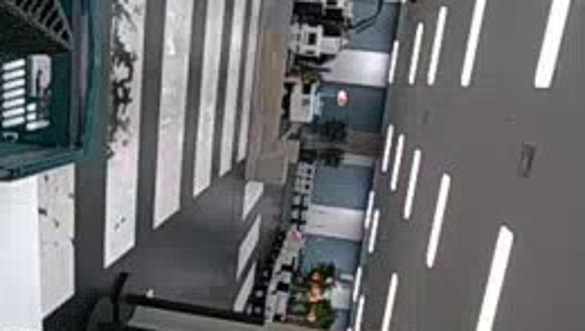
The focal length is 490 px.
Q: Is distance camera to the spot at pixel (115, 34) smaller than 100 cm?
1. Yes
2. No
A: 2
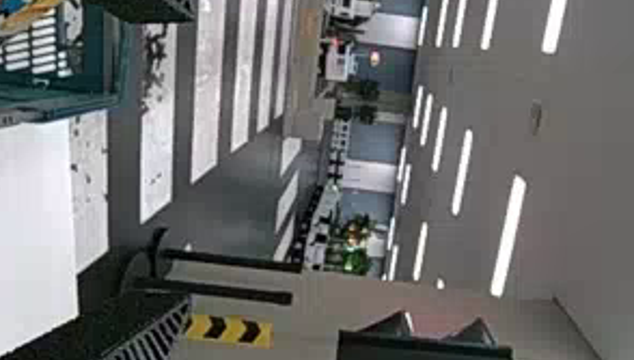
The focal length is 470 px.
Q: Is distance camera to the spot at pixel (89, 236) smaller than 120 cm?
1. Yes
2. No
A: 2
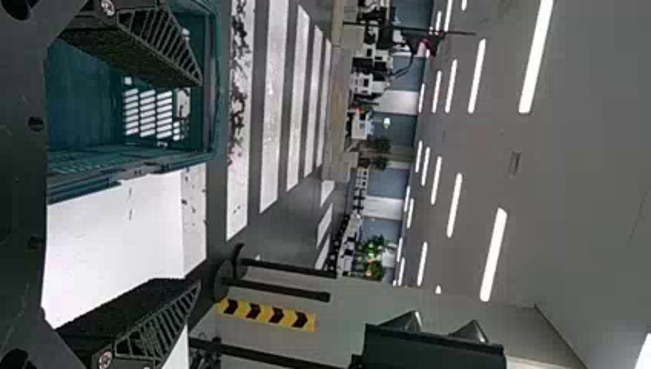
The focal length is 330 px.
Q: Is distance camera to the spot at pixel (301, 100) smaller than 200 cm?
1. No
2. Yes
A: 1
